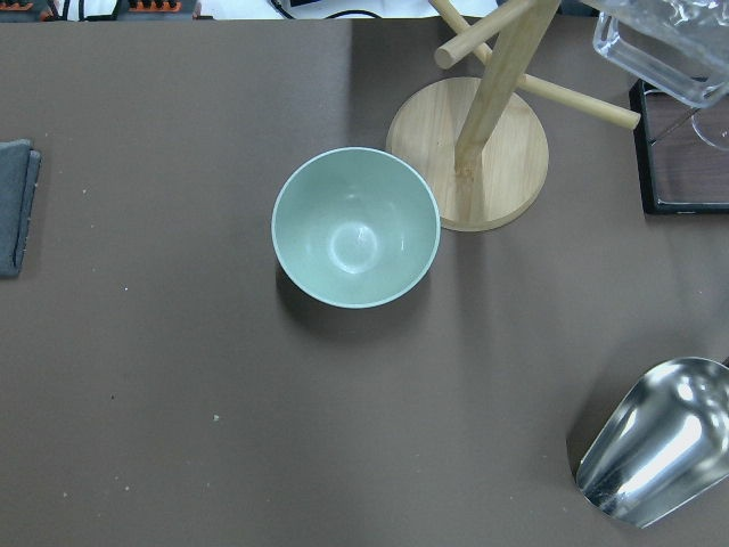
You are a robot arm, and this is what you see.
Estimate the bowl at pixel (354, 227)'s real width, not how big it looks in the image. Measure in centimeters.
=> 13.5
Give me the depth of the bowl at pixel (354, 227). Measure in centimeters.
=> 46.8
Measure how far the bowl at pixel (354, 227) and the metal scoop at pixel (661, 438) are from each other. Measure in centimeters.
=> 30.7
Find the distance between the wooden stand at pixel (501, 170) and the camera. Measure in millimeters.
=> 482
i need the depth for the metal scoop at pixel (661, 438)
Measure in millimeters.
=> 427
